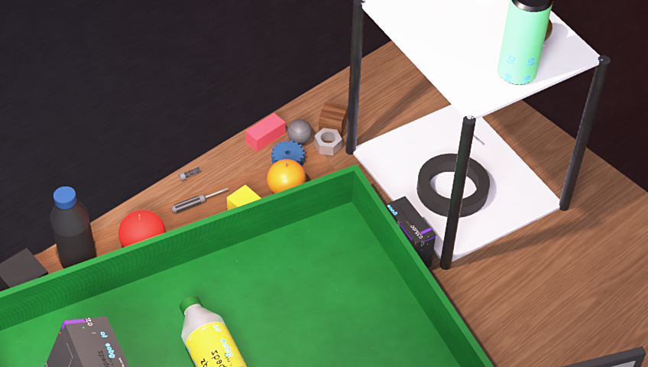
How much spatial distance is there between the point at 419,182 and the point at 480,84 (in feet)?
0.970

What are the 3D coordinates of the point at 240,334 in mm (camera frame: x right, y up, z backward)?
(-117, -212, -1666)

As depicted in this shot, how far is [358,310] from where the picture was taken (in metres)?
1.698

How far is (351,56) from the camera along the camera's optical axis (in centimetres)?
173.7

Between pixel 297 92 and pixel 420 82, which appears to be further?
pixel 297 92

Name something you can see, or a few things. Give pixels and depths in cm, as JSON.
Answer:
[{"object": "nut", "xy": [328, 136], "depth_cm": 190.5}]

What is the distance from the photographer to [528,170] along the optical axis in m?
1.876

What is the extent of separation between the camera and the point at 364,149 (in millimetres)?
1897

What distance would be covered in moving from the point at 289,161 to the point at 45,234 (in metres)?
0.953

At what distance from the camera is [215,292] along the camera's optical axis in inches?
67.40

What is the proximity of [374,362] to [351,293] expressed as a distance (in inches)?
4.70

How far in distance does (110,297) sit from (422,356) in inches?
17.80

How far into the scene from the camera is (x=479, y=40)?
161.8 cm

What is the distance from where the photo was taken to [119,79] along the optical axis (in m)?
2.889

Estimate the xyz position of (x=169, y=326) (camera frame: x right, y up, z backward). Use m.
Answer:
(-0.218, -0.201, -1.673)

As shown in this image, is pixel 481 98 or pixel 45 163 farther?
pixel 45 163

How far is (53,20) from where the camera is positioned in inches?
119.00

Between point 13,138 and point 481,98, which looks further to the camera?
point 13,138
